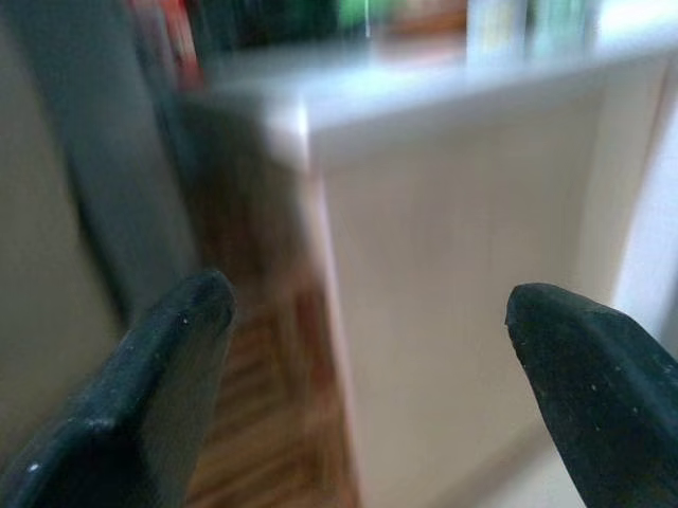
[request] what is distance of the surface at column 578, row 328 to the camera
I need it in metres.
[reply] 0.073 m
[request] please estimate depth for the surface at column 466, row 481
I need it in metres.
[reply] 0.799 m
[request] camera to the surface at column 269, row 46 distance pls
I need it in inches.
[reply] 35.6 in
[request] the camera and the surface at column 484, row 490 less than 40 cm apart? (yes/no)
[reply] No
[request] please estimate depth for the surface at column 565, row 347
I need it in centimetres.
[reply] 7.7 cm
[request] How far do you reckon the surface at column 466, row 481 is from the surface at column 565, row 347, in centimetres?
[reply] 85.1 cm
